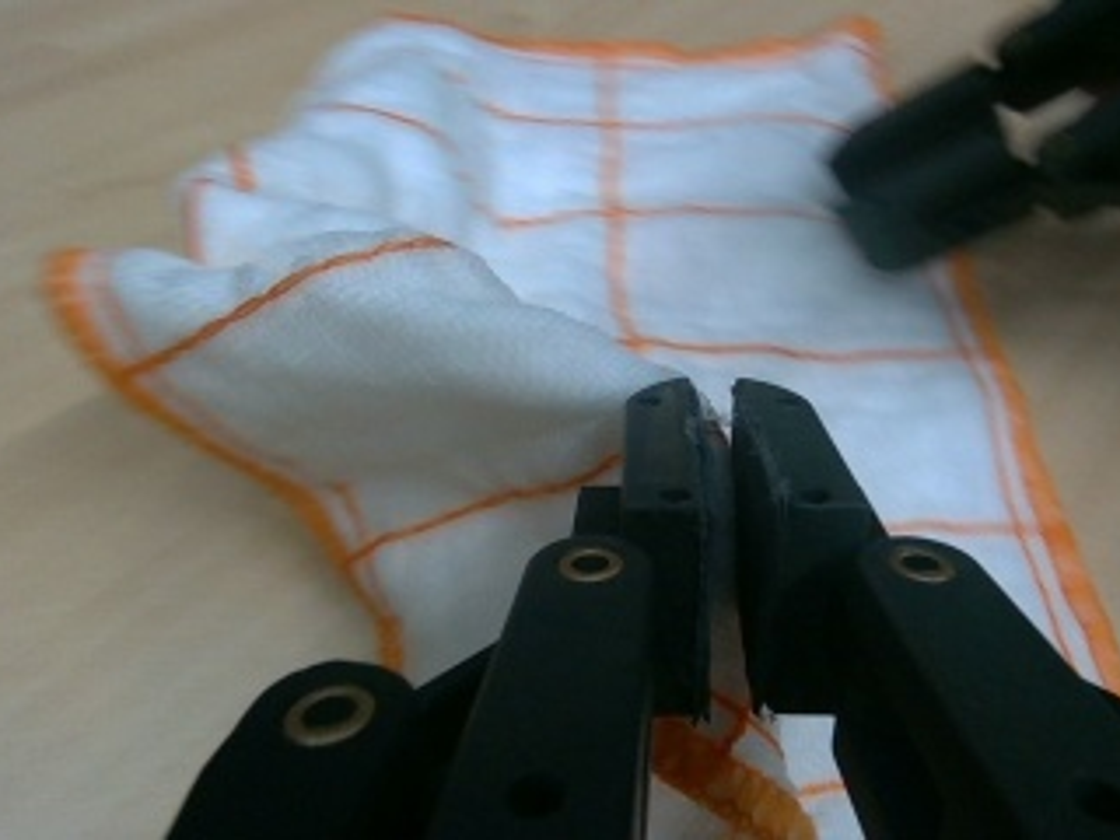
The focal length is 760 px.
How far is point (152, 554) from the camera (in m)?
0.138
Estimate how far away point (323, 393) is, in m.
0.112
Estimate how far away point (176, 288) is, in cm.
11.5
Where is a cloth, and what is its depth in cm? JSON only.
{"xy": [523, 232], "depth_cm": 19.4}
